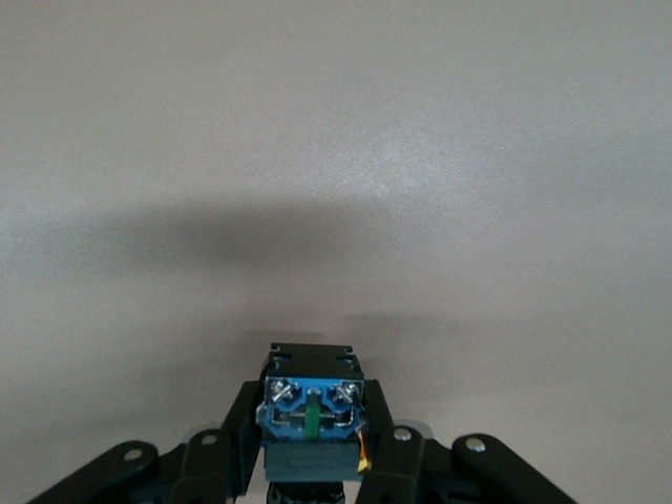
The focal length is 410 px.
What distance separates the spot at pixel column 180, row 407 from the camera in centimetres? Number only.
18.8

What's the spatial distance between the spot at pixel column 264, row 250 and the spot at pixel column 259, row 295 in centimetres? Number only.
2.1

Quick one: depth of the spot at pixel column 259, row 295 in centimetres? Number only.
18.4

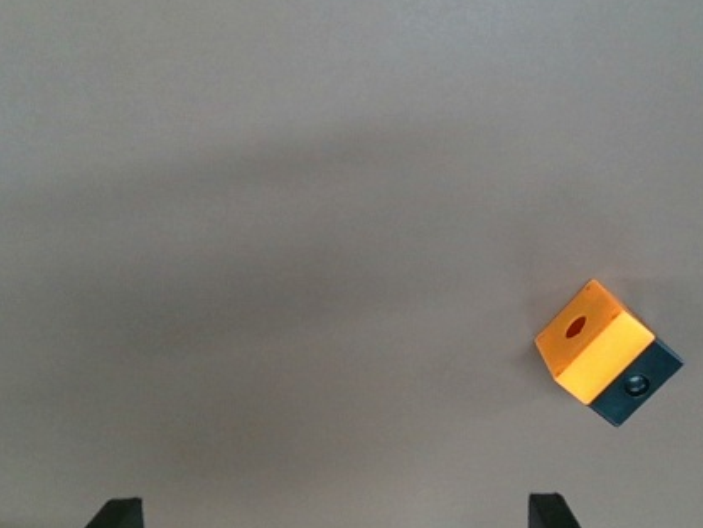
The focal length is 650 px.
What distance separates the spot at pixel column 631, row 522 from the camera in centimetres? Number only.
58.9

What's the spatial distance between the spot at pixel column 646, row 277 and the spot at pixel column 408, row 520 in centimetres? Number only.
30.5

Quick one: depth of the spot at pixel column 408, row 520 in centimetres? Number only.
60.1

